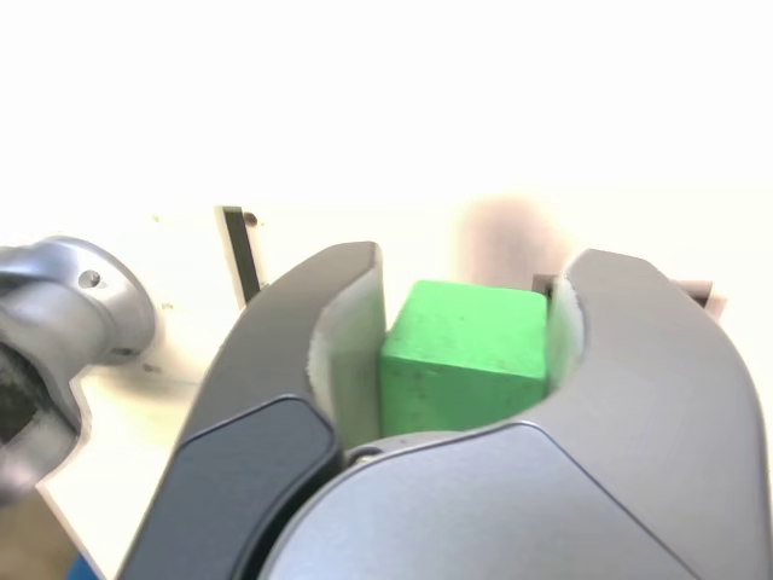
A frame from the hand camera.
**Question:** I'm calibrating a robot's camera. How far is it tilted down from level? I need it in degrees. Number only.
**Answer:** 57

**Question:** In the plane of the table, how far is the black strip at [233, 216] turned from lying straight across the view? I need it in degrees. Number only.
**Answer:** 87

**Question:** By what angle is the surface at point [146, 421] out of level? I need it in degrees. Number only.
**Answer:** 0

